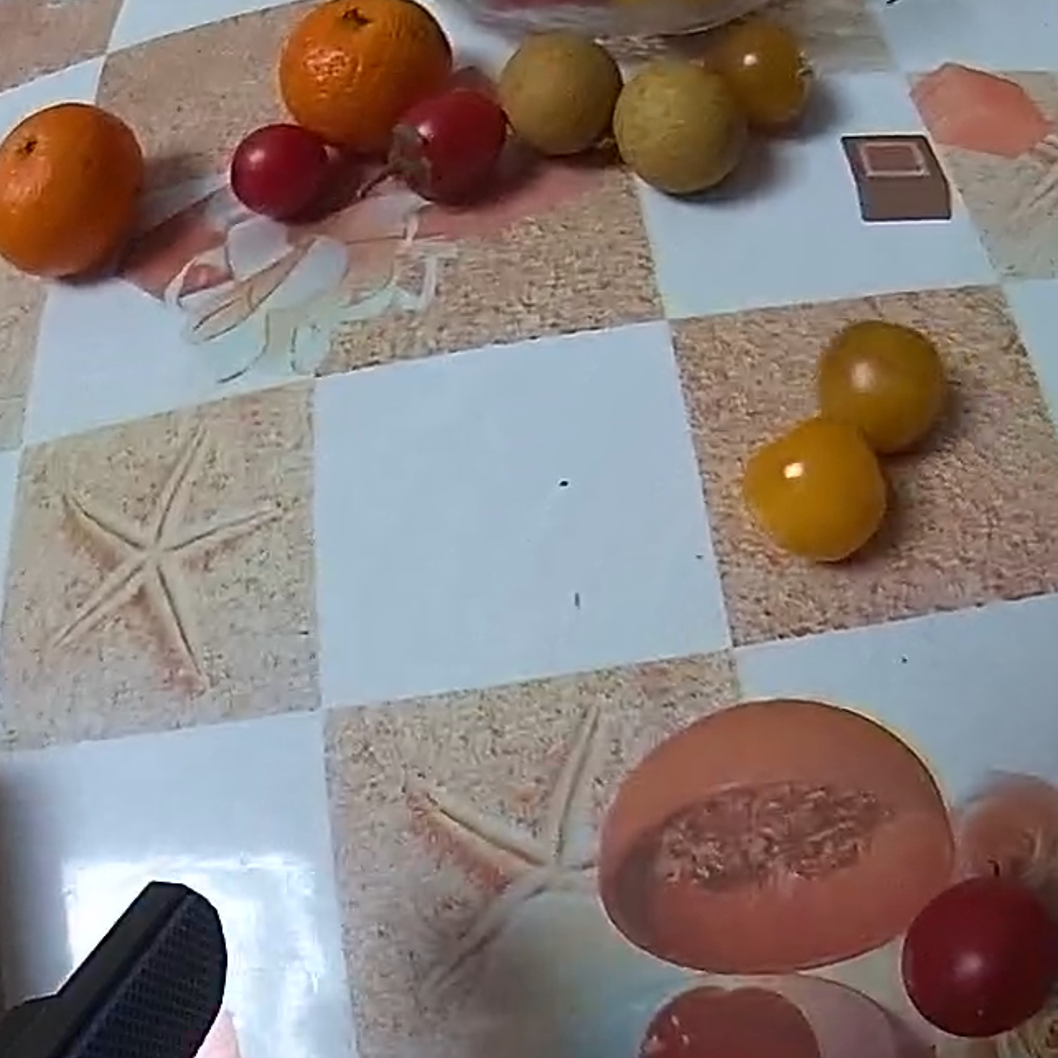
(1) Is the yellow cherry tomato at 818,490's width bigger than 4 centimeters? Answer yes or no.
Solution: No
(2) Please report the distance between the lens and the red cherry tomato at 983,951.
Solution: 12.3 centimeters
